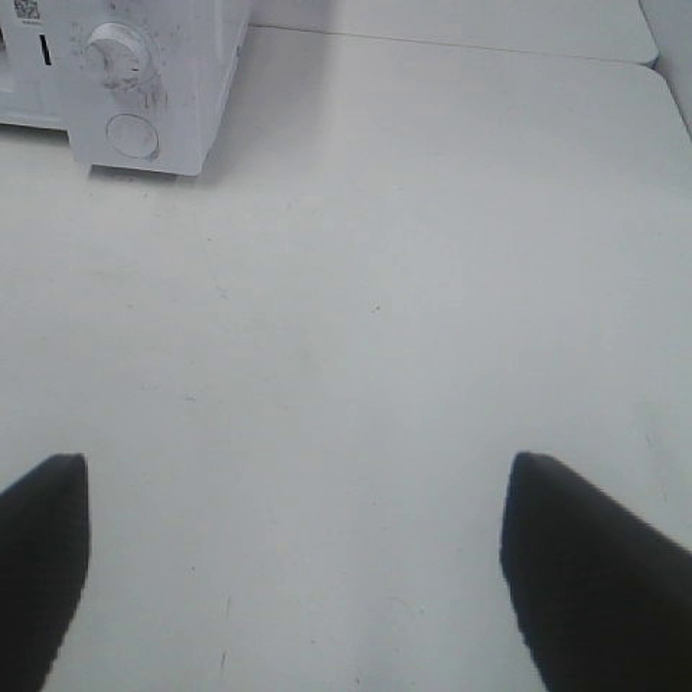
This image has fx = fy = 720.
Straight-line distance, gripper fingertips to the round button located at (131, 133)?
Around 16.6 inches, I'd say.
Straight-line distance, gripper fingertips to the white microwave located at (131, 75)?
Around 15.0 inches, I'd say.
